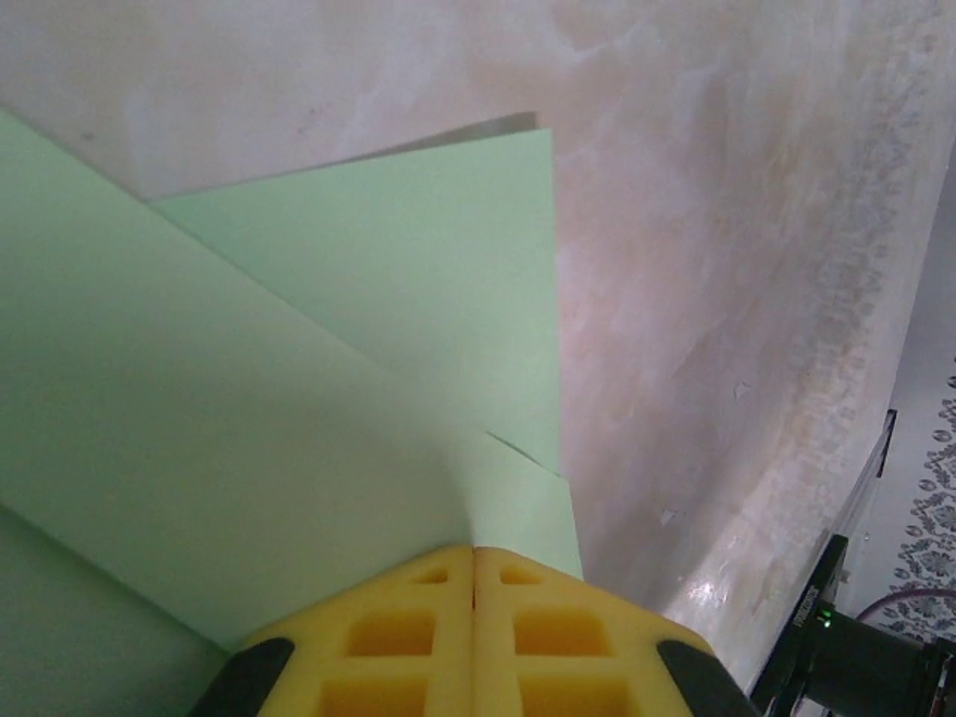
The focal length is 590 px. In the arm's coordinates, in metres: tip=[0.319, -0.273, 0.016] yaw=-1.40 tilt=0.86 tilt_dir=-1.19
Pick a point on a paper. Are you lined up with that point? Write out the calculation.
Paper: at (300, 389)
Where the gripper would land if it went straight down: (459, 570)
Gap right in the image ≈ -0.027 m
Gap up in the image ≈ 0.038 m
Image right, in the arm's axes = (cos(yaw), sin(yaw)) = (cos(-1.40), sin(-1.40)) = (0.170, -0.985)
Image up, in the arm's axes = (-sin(yaw), cos(yaw)) = (0.985, 0.170)
Move = gap right * image right + gap up * image up = -0.027 * (0.170, -0.985) + 0.038 * (0.985, 0.170) = (0.033, 0.033) m
Target = tip + move = (0.319, -0.273) + (0.033, 0.033) = (0.352, -0.240) m
Distance to move = sqrt(0.033^2 + 0.033^2) = 0.047 m
Lined up (within 0.02 m)? 0.047 >= 0.02, so no
